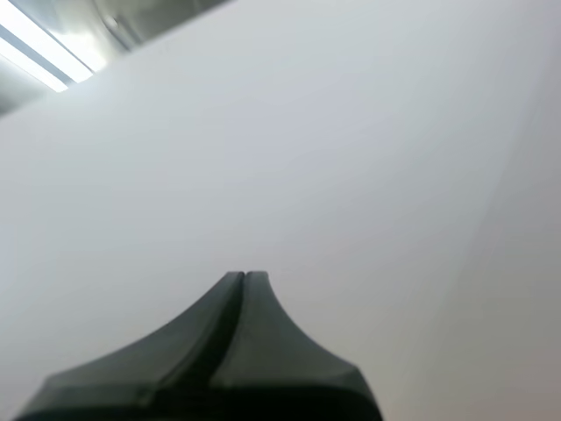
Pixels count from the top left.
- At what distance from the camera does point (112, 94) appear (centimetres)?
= 56
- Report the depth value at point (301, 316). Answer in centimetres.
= 49
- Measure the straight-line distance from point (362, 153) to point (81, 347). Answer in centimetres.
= 51
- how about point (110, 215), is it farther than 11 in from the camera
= Yes.
